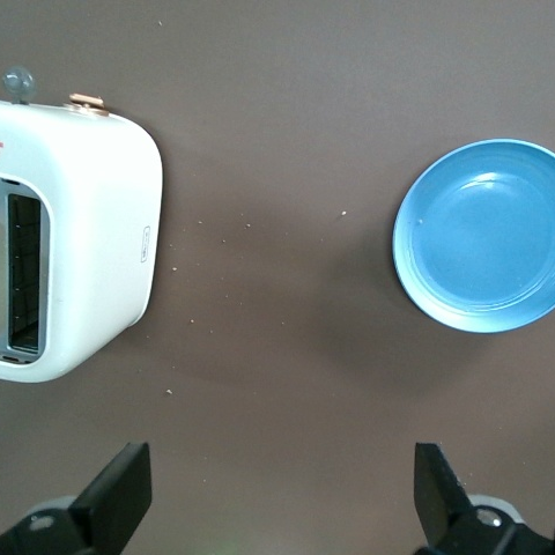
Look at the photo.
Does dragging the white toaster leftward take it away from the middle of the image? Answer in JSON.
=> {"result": "yes"}
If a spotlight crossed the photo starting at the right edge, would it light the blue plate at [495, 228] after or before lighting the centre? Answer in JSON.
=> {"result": "before"}
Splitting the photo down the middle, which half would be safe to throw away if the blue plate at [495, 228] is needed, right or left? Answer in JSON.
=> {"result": "left"}
